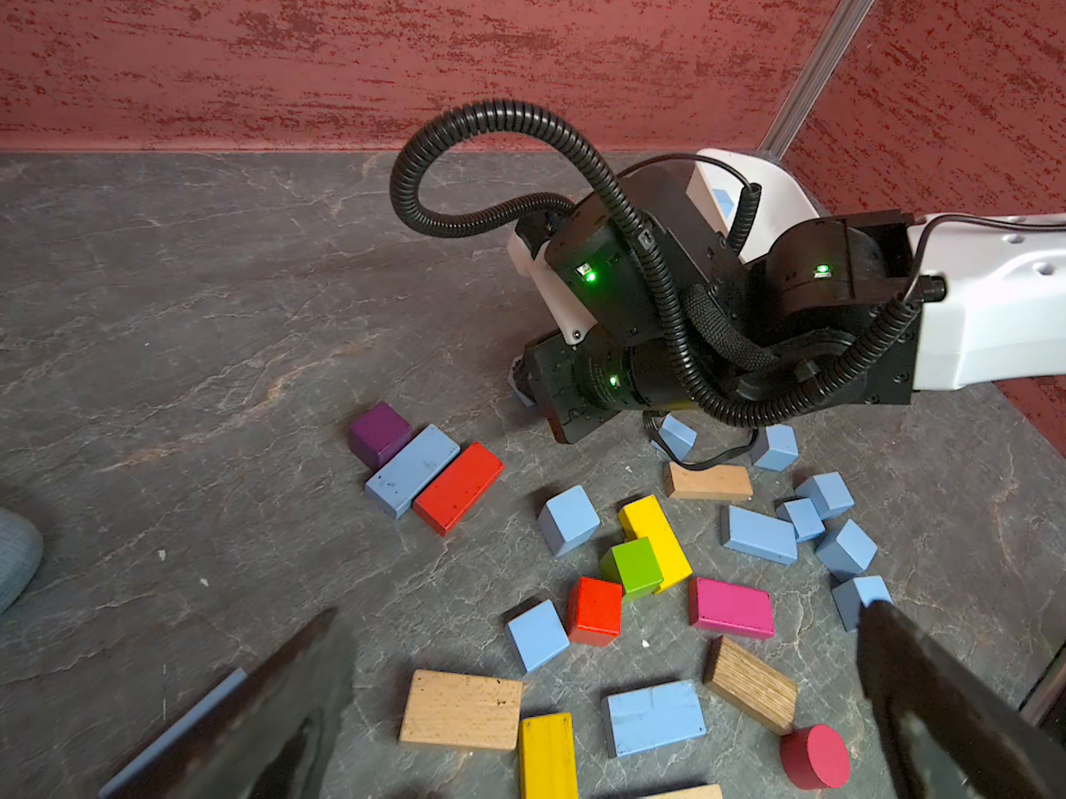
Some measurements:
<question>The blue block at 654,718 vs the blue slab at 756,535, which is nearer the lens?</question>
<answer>The blue block</answer>
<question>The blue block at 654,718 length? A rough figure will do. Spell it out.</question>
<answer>Sixty millimetres</answer>
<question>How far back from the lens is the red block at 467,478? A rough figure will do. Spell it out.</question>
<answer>Three hundred sixty-five millimetres</answer>
